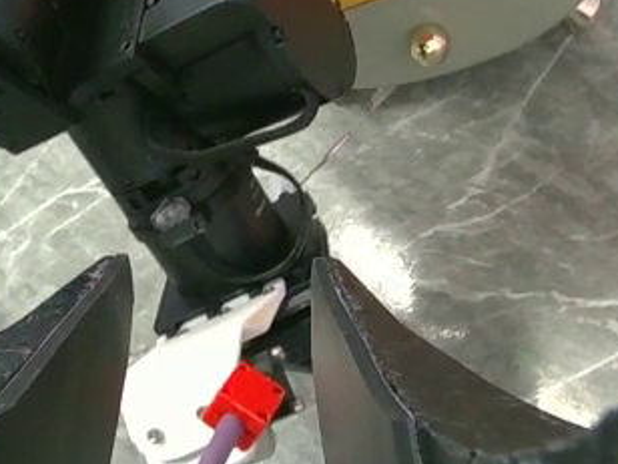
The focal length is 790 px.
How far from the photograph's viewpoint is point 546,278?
1.354 ft

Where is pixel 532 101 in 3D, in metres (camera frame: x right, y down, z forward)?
(0.128, -0.076, 0.461)

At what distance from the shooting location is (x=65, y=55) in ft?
0.82

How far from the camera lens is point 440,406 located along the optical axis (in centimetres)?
8.2

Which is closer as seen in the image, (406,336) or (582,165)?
(406,336)

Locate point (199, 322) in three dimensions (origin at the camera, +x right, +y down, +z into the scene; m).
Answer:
(-0.043, 0.035, 0.308)

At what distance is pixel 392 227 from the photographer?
0.46 m

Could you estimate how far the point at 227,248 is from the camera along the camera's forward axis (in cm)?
31.4

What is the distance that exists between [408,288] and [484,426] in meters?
0.37

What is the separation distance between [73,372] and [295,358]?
0.726ft

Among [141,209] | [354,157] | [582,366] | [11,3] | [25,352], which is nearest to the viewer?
[25,352]

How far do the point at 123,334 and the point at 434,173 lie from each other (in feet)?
1.14

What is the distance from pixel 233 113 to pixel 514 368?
0.687 ft

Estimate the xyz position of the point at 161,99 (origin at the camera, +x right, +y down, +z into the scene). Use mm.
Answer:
(-50, -45, 263)

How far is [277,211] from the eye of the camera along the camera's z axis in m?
0.35

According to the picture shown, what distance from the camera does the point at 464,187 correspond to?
1.494 ft

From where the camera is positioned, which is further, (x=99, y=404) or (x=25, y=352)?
(x=99, y=404)

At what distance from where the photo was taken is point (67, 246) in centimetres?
57.0

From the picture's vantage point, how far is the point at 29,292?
56.6cm

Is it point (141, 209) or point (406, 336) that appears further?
point (141, 209)

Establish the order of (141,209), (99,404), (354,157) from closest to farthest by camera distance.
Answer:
(99,404) < (141,209) < (354,157)

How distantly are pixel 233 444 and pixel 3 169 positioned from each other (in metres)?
0.47

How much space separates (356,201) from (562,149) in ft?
0.40
